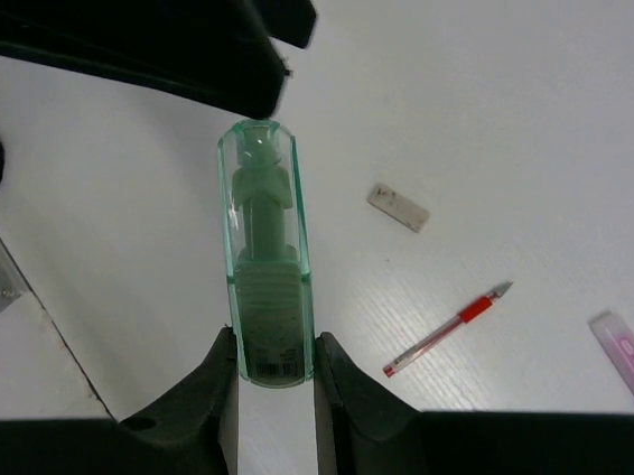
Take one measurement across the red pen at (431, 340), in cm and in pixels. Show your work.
Actual span: about 13.8 cm
Edges: (385, 374), (512, 282)
Span in pixels = sqrt((512 - 385)^2 + (374 - 282)^2) = 157 px
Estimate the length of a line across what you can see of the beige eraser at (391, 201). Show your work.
Actual span: about 5.5 cm
Edges: (372, 190), (423, 222)
Span in pixels = sqrt((423 - 372)^2 + (222 - 190)^2) = 60 px
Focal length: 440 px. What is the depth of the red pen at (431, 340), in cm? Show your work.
Depth = focal length * actual span / span in pixels = 440 * 13.8 / 157 = 38.7 cm
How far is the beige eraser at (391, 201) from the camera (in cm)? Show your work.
Depth = focal length * actual span / span in pixels = 440 * 5.5 / 60 = 40.3 cm
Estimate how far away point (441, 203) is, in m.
0.40
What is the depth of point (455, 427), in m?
0.04
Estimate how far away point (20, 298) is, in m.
0.45
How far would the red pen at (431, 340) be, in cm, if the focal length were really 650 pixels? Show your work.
Depth = focal length * actual span / span in pixels = 650 * 13.8 / 157 = 57.1 cm
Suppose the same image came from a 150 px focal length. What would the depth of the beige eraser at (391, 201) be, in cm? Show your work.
Depth = focal length * actual span / span in pixels = 150 * 5.5 / 60 = 13.8 cm
